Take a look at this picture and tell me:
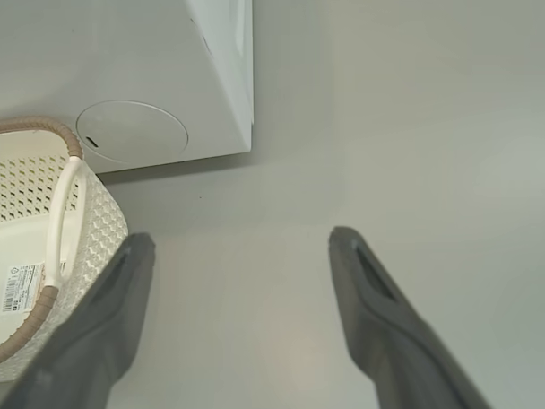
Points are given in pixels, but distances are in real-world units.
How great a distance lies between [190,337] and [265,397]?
0.095m

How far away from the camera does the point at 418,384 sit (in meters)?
0.076

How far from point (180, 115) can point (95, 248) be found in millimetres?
148

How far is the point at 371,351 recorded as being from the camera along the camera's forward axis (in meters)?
0.088

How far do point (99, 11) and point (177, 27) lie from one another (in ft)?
0.186

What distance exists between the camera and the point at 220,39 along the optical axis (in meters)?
0.403

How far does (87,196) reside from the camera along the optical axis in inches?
14.49

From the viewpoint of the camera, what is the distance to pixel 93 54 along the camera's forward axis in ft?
1.156

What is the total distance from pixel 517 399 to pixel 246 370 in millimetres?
227

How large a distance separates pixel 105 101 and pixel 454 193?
0.350m

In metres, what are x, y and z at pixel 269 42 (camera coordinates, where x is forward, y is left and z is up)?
(0.613, 0.005, 0.219)

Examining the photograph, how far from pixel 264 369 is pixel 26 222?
34.4cm

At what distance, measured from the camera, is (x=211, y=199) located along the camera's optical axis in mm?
507

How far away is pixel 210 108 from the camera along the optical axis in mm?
419

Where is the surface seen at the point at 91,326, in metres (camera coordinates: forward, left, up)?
(0.081, 0.034, -0.023)

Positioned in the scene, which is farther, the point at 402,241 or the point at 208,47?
the point at 402,241

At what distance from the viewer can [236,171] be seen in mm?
518

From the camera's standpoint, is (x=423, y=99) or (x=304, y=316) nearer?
(x=304, y=316)

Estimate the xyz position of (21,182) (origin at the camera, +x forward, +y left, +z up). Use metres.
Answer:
(0.477, 0.279, 0.025)

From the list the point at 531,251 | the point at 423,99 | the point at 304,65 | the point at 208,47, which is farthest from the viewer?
the point at 304,65

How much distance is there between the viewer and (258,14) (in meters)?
0.644

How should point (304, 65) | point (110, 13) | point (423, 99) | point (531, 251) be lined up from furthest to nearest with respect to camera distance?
point (304, 65) → point (423, 99) → point (531, 251) → point (110, 13)

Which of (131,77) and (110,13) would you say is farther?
(131,77)
